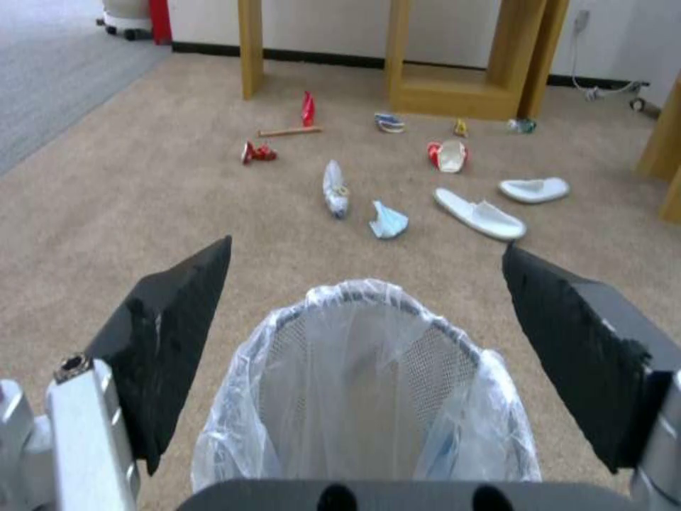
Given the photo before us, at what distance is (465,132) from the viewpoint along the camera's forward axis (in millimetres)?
1402

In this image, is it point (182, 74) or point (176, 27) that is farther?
point (176, 27)

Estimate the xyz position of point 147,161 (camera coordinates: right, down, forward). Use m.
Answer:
(-0.614, -0.233, 1.095)

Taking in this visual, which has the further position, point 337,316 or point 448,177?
point 448,177

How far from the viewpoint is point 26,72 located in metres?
1.629

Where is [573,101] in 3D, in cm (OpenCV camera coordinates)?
(126.2, -64.2, 187.5)

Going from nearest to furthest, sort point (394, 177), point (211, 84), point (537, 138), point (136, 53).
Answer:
point (394, 177) → point (537, 138) → point (211, 84) → point (136, 53)

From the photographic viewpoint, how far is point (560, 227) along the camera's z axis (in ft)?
3.224

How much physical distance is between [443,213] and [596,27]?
1.784 m

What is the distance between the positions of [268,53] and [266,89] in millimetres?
491

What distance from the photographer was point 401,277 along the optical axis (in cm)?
79.8

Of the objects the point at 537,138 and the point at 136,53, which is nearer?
the point at 537,138

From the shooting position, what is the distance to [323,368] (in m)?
0.364

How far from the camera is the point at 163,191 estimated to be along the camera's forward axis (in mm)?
982

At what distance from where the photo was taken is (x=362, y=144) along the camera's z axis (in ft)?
4.224

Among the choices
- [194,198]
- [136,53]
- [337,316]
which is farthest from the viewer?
[136,53]

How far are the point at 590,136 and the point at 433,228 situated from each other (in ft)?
3.494

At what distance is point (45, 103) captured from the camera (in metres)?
1.383

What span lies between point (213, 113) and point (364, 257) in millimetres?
922

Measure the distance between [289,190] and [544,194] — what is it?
77.5 cm

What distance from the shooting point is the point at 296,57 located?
2063 millimetres

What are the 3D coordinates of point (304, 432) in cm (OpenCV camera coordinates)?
(-3.9, 13.9, 37.2)

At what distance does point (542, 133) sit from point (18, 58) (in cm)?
256.4
